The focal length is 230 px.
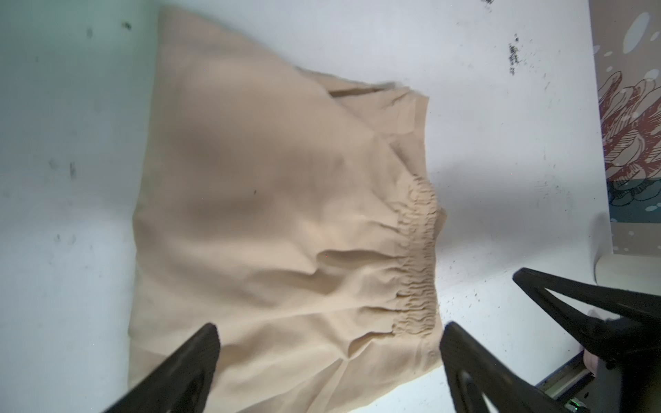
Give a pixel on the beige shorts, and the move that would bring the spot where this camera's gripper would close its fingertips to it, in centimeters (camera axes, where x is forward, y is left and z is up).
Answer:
(279, 214), offset (7.0, 3.4, 4.2)

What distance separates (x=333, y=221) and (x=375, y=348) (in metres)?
0.132

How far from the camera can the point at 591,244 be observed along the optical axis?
0.445 meters

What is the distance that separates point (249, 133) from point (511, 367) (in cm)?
45.8

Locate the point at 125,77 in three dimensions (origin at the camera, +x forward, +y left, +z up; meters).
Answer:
(0.176, 0.155, 0.088)

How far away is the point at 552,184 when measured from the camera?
402mm

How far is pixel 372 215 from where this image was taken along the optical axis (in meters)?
0.195

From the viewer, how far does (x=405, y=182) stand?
194mm

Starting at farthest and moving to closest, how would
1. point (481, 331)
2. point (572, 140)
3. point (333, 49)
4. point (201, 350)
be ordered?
point (572, 140)
point (481, 331)
point (333, 49)
point (201, 350)

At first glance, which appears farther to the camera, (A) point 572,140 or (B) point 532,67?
(A) point 572,140

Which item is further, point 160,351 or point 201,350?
point 160,351

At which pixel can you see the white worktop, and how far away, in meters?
(72,179), 0.162 meters

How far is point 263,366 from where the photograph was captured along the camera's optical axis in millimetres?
166

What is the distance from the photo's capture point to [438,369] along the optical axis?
286mm

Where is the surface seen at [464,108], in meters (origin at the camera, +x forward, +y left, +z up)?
(0.322, -0.187, 0.120)

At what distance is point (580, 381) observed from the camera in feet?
1.311

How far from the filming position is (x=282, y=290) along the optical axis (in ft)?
0.535

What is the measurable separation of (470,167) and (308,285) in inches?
10.95

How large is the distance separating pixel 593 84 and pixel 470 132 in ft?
1.313
